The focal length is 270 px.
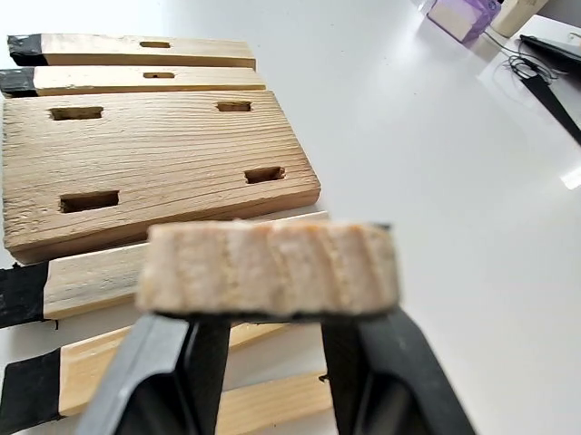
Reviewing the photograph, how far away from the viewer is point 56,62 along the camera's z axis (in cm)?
24.1

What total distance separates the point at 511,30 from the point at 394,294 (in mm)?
896

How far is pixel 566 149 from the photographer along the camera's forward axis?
44.5 centimetres

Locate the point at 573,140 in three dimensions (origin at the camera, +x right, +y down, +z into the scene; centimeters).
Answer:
(49.7, -16.1, 46.8)

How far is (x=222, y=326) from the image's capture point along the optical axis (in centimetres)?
8.2

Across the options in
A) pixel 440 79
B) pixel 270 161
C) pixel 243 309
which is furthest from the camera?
pixel 440 79

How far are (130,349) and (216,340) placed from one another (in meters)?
0.023

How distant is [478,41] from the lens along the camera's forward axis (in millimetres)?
564

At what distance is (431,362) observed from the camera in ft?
0.191

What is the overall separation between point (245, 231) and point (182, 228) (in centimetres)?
1.3

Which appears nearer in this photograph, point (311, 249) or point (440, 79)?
point (311, 249)

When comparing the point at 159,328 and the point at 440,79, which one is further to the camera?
the point at 440,79

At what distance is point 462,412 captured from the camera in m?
0.049

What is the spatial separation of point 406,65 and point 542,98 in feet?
1.007

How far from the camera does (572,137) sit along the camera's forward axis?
18.72 inches

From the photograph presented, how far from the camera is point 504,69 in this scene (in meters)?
0.532

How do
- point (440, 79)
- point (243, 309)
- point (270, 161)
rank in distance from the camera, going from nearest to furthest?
point (243, 309) < point (270, 161) < point (440, 79)

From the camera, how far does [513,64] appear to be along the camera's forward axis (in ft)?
1.811

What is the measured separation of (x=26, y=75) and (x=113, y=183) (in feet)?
0.468

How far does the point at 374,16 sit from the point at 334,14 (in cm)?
8.7

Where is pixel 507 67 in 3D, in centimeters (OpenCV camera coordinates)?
(43.6, -32.8, 53.8)

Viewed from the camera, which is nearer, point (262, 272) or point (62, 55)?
point (262, 272)

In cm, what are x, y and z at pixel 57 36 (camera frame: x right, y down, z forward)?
(-20.9, -18.2, 24.8)
